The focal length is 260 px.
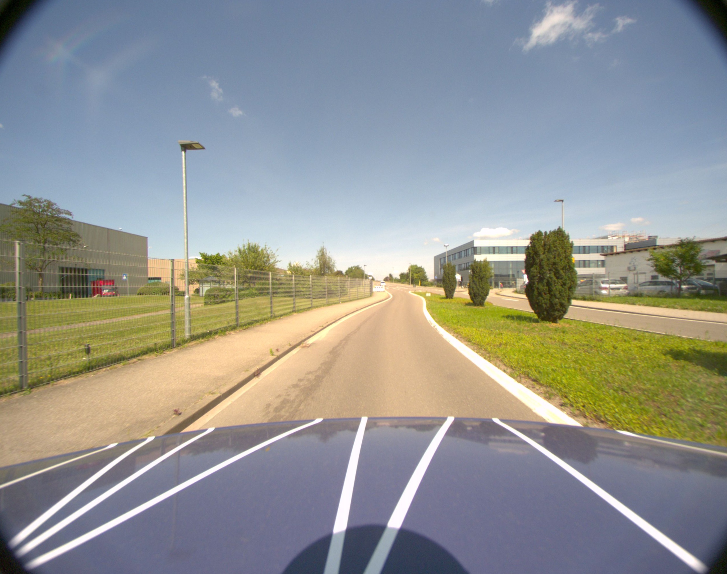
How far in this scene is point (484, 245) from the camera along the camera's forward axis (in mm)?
76430

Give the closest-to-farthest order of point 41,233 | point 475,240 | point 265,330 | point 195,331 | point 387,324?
point 195,331
point 265,330
point 387,324
point 41,233
point 475,240

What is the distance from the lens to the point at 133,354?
555cm

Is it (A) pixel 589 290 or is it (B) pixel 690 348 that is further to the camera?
(A) pixel 589 290

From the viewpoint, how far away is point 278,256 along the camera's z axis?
23.6 metres

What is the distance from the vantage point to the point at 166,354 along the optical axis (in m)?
5.73

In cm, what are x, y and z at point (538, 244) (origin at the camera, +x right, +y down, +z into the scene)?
(586, -152, 865)

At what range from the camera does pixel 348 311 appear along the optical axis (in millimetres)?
15388

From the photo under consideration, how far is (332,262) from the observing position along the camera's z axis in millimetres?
44562

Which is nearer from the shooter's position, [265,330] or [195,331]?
[195,331]

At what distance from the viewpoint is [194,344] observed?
21.7 feet

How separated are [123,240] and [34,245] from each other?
18311 millimetres

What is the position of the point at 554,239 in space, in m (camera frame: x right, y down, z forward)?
(6.27, -1.67, 8.47)

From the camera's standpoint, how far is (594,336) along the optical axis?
731 centimetres

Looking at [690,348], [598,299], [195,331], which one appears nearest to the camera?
[690,348]

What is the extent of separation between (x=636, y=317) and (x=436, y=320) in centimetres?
894

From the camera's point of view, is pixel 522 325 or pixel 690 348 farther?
pixel 522 325

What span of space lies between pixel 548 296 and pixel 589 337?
5.30ft

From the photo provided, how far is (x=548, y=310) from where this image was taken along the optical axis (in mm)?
8307

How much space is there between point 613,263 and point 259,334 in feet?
178

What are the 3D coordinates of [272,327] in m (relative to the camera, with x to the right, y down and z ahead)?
(-3.57, 1.44, 9.82)

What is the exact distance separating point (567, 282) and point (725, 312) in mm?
8548

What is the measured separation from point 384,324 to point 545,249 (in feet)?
21.3
